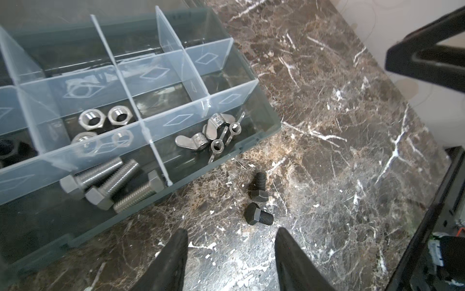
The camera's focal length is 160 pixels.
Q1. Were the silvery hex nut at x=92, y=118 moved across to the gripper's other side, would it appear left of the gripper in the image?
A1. no

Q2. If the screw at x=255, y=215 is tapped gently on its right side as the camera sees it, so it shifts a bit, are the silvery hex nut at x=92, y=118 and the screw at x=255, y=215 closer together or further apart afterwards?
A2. closer together

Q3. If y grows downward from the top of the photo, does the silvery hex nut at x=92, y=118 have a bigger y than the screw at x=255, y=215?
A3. no

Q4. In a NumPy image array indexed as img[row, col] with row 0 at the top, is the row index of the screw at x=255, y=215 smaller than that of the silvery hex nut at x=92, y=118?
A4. no

